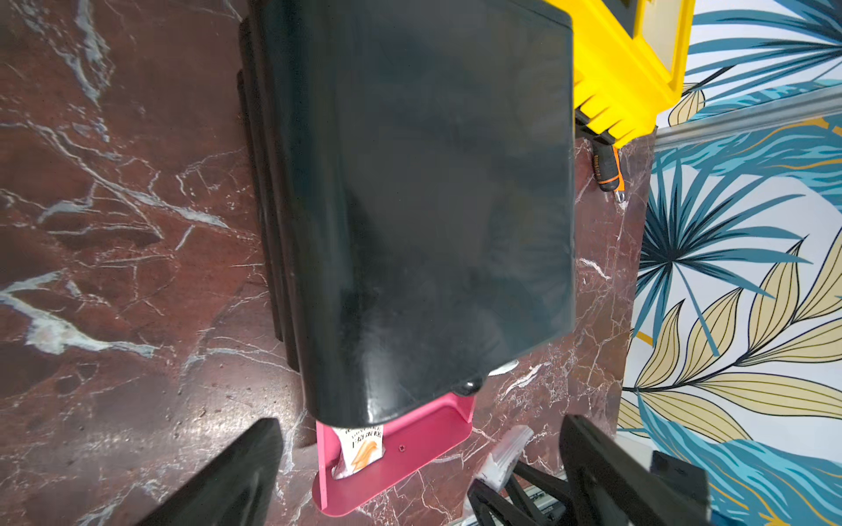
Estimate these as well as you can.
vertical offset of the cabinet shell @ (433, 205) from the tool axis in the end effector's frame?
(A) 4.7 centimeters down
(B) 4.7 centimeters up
(B) 4.7 centimeters up
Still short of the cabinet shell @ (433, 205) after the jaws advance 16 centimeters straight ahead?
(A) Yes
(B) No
(B) No
